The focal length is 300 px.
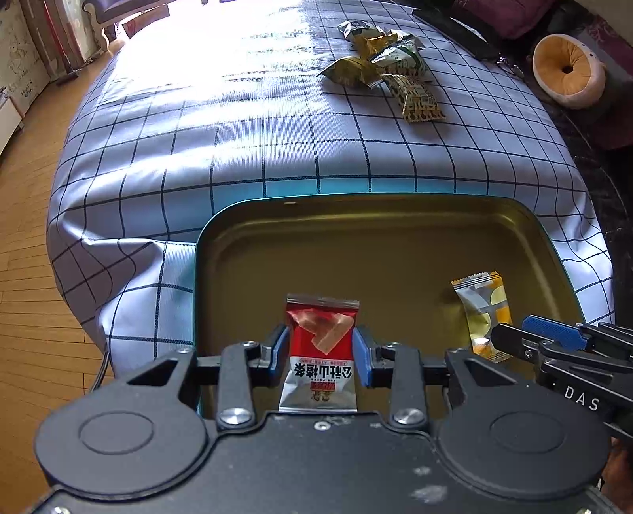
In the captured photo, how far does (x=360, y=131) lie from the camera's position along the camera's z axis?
0.233m

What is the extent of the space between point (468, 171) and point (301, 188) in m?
0.150

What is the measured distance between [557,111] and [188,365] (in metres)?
1.211

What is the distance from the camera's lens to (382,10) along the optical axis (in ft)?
1.178

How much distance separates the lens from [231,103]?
9.40 inches

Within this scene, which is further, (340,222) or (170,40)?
(170,40)

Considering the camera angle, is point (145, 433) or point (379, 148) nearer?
point (145, 433)

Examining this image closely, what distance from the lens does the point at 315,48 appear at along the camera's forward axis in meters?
0.290

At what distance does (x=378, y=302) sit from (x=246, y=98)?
8.52 inches

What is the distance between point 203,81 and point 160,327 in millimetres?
250

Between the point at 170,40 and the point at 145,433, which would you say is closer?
the point at 145,433

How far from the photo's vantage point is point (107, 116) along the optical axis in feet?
0.746

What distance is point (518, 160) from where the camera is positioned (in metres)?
0.248

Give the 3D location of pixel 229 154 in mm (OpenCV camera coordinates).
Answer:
(-74, -82, 212)

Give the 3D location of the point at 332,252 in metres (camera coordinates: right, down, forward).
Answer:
(0.006, -0.006, 0.211)

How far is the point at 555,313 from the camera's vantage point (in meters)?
0.208

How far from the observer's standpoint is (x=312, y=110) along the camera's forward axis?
240 millimetres
